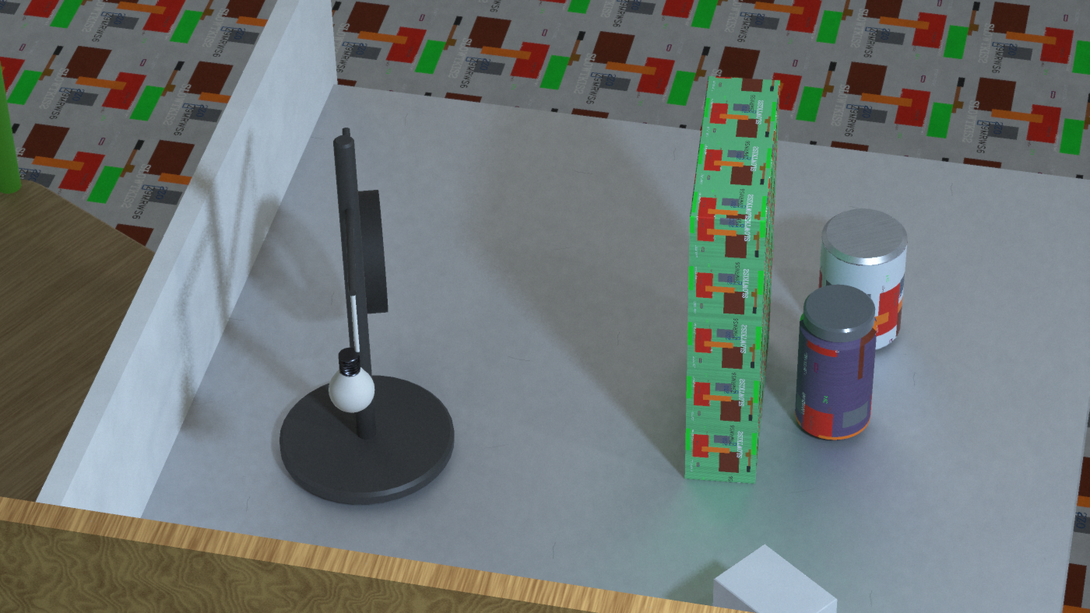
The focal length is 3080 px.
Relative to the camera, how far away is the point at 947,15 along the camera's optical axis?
460.3cm

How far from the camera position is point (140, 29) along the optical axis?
4.61 meters

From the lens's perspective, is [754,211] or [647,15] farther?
[647,15]

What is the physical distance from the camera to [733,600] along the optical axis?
94.55 inches

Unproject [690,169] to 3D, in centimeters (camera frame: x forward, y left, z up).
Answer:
(289.9, -13.7, 12.9)

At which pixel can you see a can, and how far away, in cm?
(867,263), 263.5 cm

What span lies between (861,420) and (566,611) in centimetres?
74.3

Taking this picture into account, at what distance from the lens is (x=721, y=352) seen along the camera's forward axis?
8.180 feet

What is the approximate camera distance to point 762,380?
260.6 centimetres

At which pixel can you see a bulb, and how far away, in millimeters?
(350, 383), 2411 millimeters

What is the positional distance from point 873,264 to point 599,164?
370 millimetres

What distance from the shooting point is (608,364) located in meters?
2.70

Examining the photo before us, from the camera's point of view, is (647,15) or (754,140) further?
(647,15)

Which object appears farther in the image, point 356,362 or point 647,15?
point 647,15

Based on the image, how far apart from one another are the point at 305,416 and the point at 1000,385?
1.977 ft

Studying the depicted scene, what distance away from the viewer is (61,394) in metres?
3.36

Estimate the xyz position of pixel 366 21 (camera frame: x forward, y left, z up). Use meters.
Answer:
(4.616, 0.268, 0.428)

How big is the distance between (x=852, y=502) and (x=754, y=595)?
21.0 centimetres

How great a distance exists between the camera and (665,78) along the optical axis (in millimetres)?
4501
